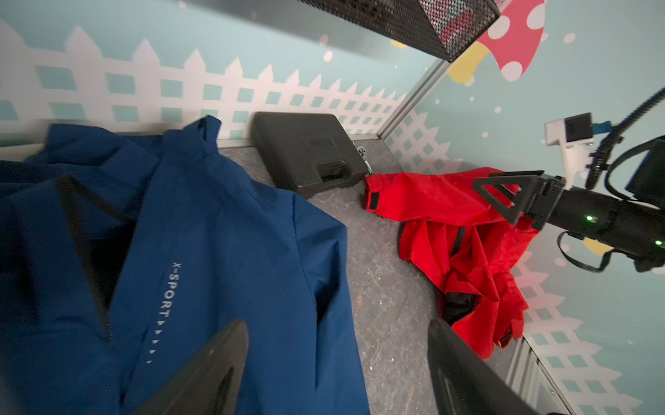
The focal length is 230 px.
**Question:** Tell me: the spot at pixel (592, 265) or the spot at pixel (150, 389), which is nearer the camera? Reply in plain English.
**Answer:** Comparing the spot at pixel (592, 265) and the spot at pixel (150, 389), the smaller distance from the camera belongs to the spot at pixel (150, 389).

**Question:** What's the distance to the spot at pixel (198, 333) from the camera position? Reply in plain English.
**Answer:** Seen from the camera, the spot at pixel (198, 333) lies at a depth of 25.9 centimetres.

**Question:** How far is the spot at pixel (258, 63) to the spot at pixel (198, 333)? Reply in plain English.
**Answer:** The distance separating the spot at pixel (258, 63) and the spot at pixel (198, 333) is roughly 40.0 centimetres.

**Question:** the spot at pixel (521, 72) or the spot at pixel (258, 63) nearer to camera
Reply in plain English.
**Answer:** Looking at the spot at pixel (521, 72) and the spot at pixel (258, 63), what sits nearer the lens is the spot at pixel (258, 63).

**Question:** Estimate how far from the lens the spot at pixel (96, 394) is. Reply in plain English.
**Answer:** The camera depth at the spot at pixel (96, 394) is 18.0 centimetres.

**Question:** Is the spot at pixel (595, 321) out past 40 centimetres from the camera? Write 1 for yes and 0 for no.
**Answer:** 1

